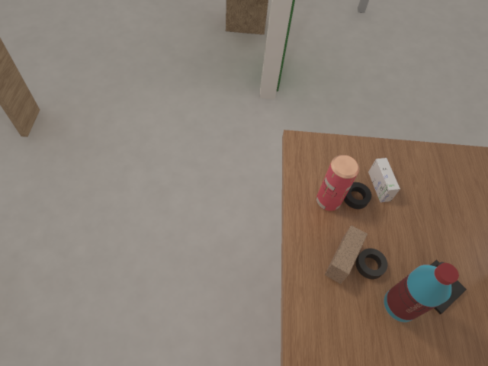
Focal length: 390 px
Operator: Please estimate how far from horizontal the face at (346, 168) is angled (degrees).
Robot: about 0°
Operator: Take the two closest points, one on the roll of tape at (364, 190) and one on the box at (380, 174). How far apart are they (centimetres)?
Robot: about 2 cm
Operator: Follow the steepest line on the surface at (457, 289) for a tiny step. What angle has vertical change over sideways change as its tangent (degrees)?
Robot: about 0°
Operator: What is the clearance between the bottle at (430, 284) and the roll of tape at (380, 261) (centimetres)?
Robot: about 3 cm
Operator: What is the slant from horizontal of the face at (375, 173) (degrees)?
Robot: about 90°
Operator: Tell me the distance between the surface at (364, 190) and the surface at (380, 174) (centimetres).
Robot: about 5 cm
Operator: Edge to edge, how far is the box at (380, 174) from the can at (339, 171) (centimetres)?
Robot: about 9 cm
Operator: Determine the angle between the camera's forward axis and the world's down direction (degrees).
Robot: about 32°
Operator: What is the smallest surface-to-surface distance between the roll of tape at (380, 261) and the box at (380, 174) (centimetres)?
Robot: about 12 cm
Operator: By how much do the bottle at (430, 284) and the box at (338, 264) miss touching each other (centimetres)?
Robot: about 8 cm
